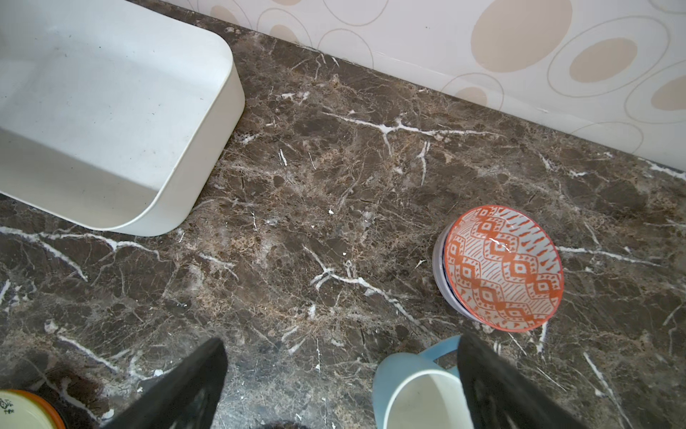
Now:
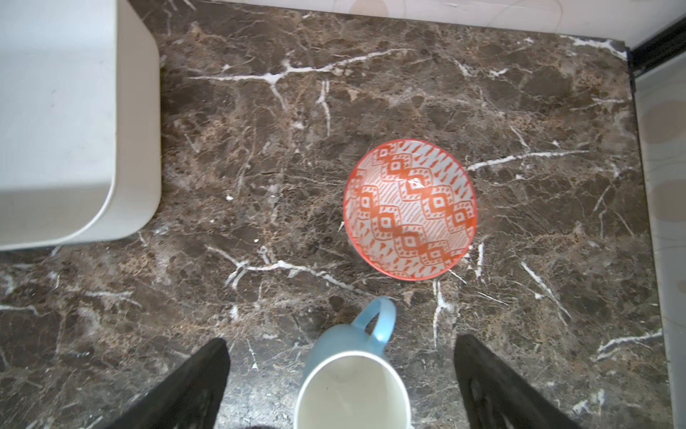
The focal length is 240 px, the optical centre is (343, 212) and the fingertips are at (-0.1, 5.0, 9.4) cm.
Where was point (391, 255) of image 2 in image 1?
[471, 302]
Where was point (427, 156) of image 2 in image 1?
[519, 226]
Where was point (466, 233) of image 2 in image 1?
[551, 302]
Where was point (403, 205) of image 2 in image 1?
[484, 261]
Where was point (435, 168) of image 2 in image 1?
[524, 238]
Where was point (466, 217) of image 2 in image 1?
[550, 288]
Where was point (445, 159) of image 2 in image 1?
[537, 233]
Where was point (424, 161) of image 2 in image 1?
[515, 230]
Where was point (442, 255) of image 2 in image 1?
[523, 316]
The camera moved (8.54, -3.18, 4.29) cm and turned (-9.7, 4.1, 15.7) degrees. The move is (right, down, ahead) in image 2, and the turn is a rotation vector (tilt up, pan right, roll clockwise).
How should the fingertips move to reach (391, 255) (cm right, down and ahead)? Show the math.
In image 1: (471, 302)
Lens distortion: small
With the camera's turn undone = (471, 302) rotated by (9.7, -4.1, -15.7) degrees = (459, 224)
Shift in x = 459 - 391 = 68 px
Pixels from centre = 459 - 343 = 116 px
Depth = (focal length * move right - pixels from centre * move ahead) / shift = (240 * 8.54 - 116 * 4.29) / 68 = (2049.6 - 497.64) / 68 = 1551.96 / 68 = 22.8 cm
Right of the camera: about 4.6 cm
Down from the camera: about 3.8 cm
From the fingertips = (right, down, depth) - fingertips = (4.6, 3.8, 22.8) - (-0.1, 5.0, 9.4) = (4.7, -1.2, 13.4) cm
Between the fingers? no
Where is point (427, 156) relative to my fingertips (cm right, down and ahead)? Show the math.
In image 1: (519, 226)
Lens distortion: small
With the camera's turn undone = (519, 226) rotated by (9.7, -4.1, -15.7) degrees = (489, 141)
Shift in x = 489 - 427 = 62 px
Pixels from centre = 489 - 343 = 146 px
Depth = (focal length * move right - pixels from centre * move ahead) / shift = (240 * 8.54 - 146 * 4.29) / 62 = (2049.6 - 626.34) / 62 = 1423.26 / 62 = 23.0 cm
Right of the camera: about 8.0 cm
Down from the camera: about -5.0 cm
From the fingertips = (right, down, depth) - fingertips = (8.0, -5.0, 23.0) - (-0.1, 5.0, 9.4) = (8.1, -10.0, 13.6) cm
Between the fingers? no
